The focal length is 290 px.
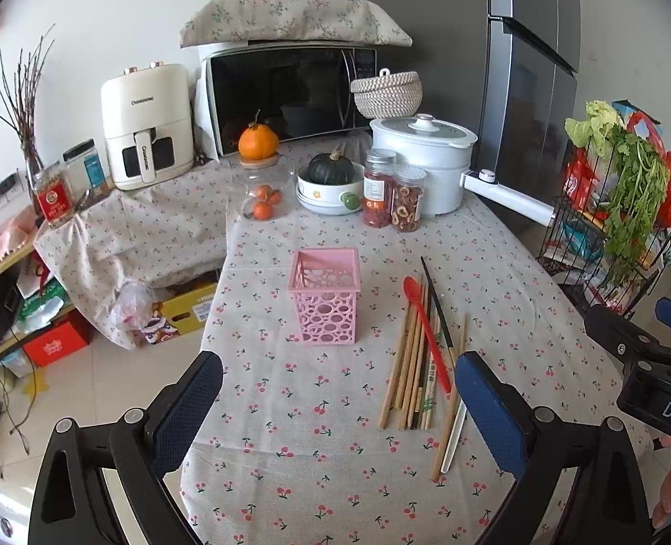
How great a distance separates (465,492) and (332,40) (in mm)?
882

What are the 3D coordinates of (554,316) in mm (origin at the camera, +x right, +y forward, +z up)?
(356, 368, -72)

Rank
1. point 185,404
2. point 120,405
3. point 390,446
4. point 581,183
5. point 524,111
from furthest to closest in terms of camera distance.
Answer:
point 524,111
point 120,405
point 581,183
point 390,446
point 185,404

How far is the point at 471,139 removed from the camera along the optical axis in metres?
0.502

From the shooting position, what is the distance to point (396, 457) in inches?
9.63

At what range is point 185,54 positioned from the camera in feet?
1.938

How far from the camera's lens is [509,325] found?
370 millimetres

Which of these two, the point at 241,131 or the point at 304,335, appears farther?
the point at 241,131

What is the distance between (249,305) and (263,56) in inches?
21.31

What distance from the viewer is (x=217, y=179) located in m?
0.658

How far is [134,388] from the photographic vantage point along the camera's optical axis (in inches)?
23.32

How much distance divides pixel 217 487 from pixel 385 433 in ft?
0.606

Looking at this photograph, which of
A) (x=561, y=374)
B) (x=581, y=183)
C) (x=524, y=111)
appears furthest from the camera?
(x=524, y=111)

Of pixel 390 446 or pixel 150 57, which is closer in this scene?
pixel 390 446

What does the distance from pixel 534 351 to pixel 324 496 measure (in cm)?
32.8

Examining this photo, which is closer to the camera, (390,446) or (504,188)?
(390,446)

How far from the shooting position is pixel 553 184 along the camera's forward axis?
3.743ft

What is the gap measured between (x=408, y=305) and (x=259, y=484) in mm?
302

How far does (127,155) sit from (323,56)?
0.526 meters

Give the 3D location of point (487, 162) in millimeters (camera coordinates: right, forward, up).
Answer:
(431, 699, 313)

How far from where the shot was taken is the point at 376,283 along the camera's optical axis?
45.2 cm

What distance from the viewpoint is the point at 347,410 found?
29.1 cm

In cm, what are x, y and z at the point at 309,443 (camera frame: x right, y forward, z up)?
(-2.8, 26.1, -17.6)
